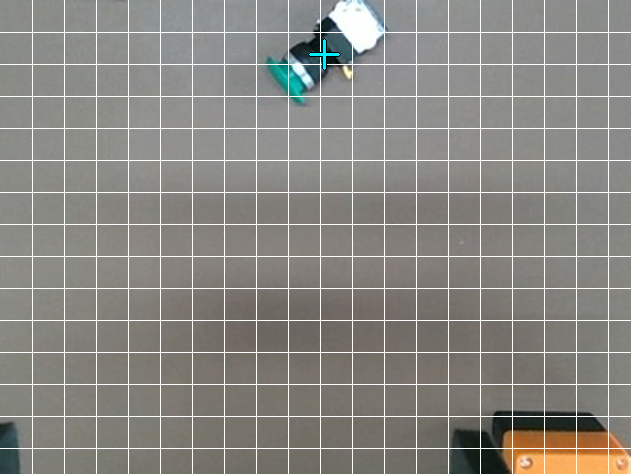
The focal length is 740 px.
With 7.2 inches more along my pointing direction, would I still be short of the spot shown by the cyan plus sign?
yes
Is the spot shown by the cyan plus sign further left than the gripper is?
no
